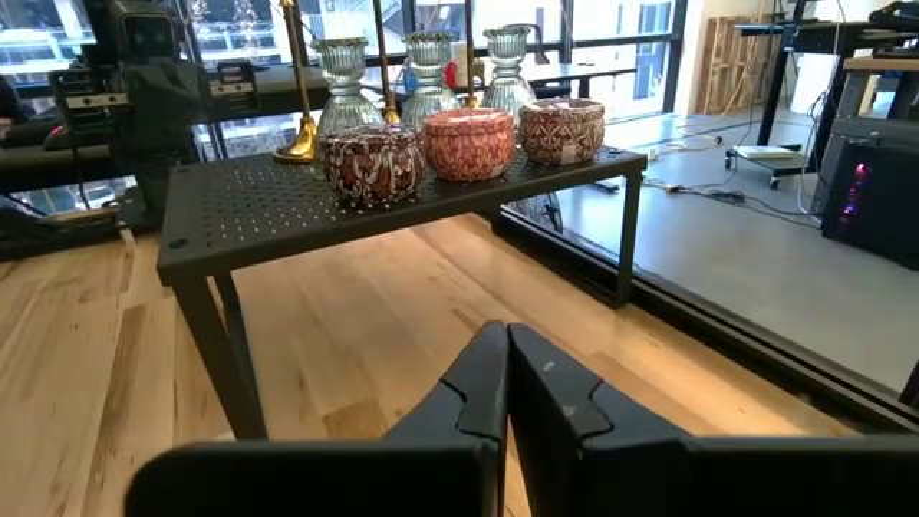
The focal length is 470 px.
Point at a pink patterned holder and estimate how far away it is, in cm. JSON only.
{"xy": [371, 152], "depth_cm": 26.2}
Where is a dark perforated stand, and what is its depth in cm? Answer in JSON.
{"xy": [253, 214], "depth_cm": 27.6}
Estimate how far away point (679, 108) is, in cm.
515.2
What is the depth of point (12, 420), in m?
0.32
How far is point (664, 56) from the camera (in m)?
4.87
